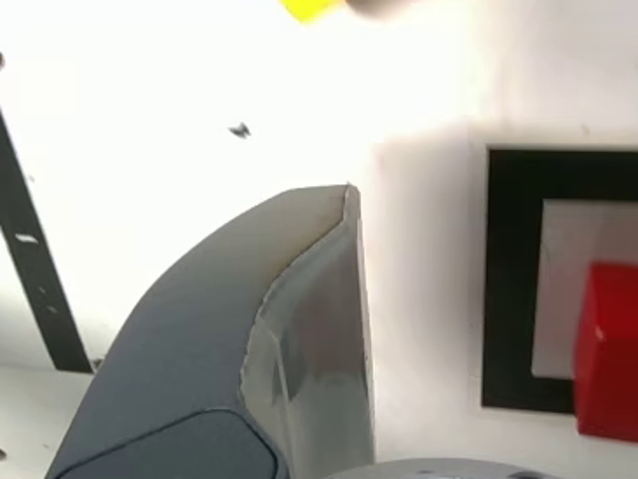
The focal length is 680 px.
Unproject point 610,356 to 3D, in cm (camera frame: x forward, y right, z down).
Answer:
(18.5, 8.1, 3.3)

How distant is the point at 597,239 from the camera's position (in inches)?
8.38

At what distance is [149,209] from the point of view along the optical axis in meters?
0.253

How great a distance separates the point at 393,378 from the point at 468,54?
12.7 centimetres

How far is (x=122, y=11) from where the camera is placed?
21.8cm

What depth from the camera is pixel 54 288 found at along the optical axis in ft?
0.939

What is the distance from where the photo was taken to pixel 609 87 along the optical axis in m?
0.190

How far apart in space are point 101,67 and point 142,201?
4.9 cm

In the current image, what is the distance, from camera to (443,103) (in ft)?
0.673

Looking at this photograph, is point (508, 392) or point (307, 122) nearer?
point (307, 122)

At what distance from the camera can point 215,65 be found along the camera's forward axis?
0.717ft

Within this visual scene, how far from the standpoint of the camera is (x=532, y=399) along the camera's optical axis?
0.250 meters

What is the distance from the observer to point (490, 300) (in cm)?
23.4

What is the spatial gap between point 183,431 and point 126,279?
207 mm

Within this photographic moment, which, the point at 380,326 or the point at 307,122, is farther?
the point at 380,326

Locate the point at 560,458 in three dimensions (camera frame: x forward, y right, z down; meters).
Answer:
(0.261, 0.095, 0.086)

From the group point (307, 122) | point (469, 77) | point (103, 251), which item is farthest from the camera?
point (103, 251)

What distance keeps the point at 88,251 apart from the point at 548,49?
185 mm

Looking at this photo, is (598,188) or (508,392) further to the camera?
(508,392)

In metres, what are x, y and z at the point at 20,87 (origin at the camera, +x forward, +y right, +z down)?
(0.242, -0.104, -0.053)

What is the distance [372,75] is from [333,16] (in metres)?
0.021

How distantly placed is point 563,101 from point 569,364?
0.319 ft

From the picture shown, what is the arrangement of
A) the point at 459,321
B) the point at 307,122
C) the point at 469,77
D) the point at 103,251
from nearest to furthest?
the point at 469,77, the point at 307,122, the point at 459,321, the point at 103,251
